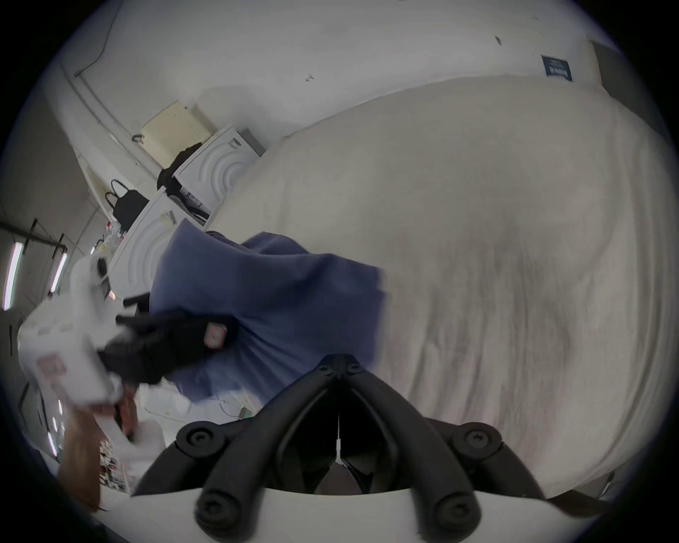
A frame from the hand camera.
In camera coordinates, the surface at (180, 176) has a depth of 77 cm.
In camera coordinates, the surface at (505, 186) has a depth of 17 cm.
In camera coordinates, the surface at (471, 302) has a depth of 15 cm.
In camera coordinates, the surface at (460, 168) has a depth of 22 cm.
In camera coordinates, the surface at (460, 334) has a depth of 14 cm.
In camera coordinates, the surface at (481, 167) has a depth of 20 cm.
